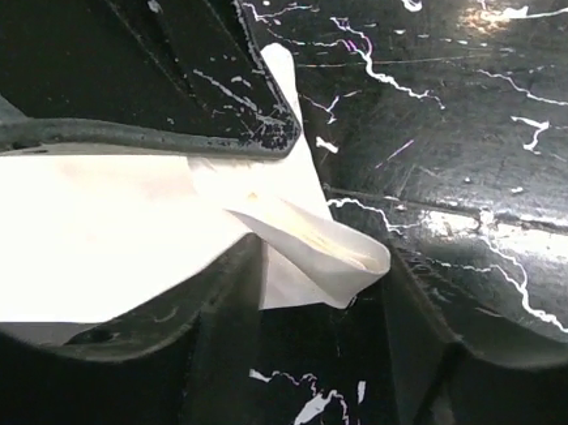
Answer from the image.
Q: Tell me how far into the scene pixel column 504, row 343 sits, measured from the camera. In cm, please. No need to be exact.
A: In this image, the depth of pixel column 504, row 343 is roughly 8 cm.
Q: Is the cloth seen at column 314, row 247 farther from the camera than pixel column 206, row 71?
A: yes
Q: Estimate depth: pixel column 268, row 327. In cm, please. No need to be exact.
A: The estimated depth of pixel column 268, row 327 from the camera is 11 cm.
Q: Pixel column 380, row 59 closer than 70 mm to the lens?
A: no
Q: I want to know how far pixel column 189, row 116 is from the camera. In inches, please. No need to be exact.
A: Pixel column 189, row 116 sits 4 in from the camera.
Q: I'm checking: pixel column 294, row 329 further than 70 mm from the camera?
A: yes
